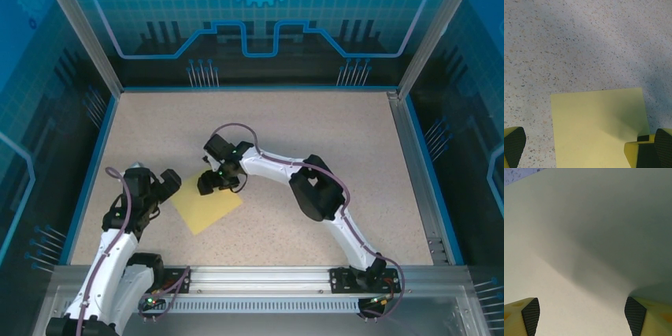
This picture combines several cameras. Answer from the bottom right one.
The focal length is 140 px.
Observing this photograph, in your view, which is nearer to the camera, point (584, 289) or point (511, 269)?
point (584, 289)

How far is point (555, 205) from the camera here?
0.336 ft

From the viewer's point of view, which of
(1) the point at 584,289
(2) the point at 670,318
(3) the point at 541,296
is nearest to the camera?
(2) the point at 670,318

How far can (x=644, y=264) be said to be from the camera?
84 mm

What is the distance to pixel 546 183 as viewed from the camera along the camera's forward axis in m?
0.102

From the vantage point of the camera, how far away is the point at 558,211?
10.2cm

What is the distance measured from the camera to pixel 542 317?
13.7 cm

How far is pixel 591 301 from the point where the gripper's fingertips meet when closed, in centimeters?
1.5

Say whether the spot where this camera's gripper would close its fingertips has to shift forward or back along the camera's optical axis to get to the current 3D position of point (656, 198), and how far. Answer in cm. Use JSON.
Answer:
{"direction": "back", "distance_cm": 1.8}

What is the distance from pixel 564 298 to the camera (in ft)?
0.388

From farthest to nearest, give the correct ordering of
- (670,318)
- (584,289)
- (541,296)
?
(541,296) → (584,289) → (670,318)

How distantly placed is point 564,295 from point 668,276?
80 mm

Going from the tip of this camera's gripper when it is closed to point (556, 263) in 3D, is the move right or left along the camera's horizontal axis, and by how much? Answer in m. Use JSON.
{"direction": "left", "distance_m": 0.023}

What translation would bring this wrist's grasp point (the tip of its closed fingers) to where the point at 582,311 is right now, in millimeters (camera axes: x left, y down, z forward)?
(1, 13, 20)

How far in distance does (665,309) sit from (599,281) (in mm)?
43

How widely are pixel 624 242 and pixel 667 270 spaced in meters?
0.029

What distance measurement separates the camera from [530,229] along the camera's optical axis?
0.119 meters

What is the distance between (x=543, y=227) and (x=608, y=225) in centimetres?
5.5

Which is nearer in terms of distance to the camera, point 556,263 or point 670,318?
point 670,318

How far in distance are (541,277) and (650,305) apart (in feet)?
0.301

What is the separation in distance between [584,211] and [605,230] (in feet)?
0.064

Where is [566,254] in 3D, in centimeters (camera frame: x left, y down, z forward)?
(1.7, 0.2, 10.7)

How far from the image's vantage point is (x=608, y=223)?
0.290 feet

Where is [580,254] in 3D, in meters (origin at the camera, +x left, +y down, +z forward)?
(0.006, 0.002, 0.102)

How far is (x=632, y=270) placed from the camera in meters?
0.088

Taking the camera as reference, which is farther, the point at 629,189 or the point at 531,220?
the point at 531,220

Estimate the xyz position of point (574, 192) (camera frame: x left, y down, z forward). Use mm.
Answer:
(10, -41, 94)
